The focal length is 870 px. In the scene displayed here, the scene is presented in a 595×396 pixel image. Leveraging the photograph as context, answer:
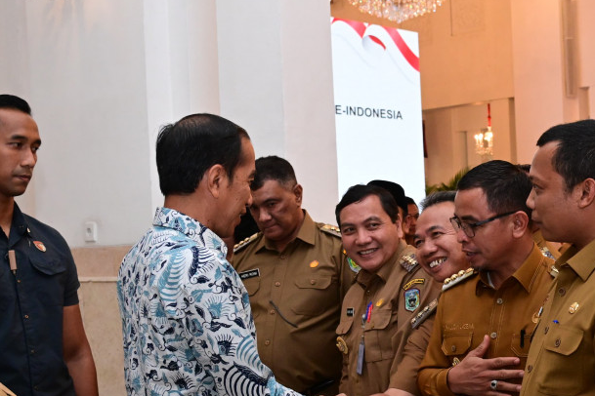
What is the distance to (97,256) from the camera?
4.25 meters

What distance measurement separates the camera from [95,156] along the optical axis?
14.1ft

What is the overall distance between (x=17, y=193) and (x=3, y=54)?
2.29 metres

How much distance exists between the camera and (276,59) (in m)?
3.77

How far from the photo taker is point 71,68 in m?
4.42

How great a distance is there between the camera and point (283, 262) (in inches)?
136

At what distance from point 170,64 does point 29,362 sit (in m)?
1.84

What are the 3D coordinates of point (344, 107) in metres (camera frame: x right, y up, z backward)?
(0.29, 0.55, -5.42)

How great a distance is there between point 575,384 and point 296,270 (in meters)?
1.55

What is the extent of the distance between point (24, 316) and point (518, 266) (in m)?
1.47

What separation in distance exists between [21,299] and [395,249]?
1.24 metres

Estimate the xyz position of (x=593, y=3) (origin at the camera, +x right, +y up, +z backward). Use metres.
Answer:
(3.58, 2.37, -10.37)

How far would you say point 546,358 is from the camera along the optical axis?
82.0 inches

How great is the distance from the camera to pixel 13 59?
478 cm

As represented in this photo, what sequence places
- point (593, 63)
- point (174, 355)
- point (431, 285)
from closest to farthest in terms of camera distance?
point (174, 355)
point (431, 285)
point (593, 63)

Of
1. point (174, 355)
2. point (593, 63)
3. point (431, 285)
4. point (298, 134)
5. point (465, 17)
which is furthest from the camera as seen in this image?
point (465, 17)

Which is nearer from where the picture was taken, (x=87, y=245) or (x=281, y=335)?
(x=281, y=335)

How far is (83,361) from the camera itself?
2.94 m

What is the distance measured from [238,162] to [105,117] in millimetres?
2075

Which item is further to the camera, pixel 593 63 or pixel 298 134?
pixel 593 63

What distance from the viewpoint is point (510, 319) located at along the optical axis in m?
2.46

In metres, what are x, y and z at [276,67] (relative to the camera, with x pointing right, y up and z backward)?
(-0.08, 0.55, -3.77)
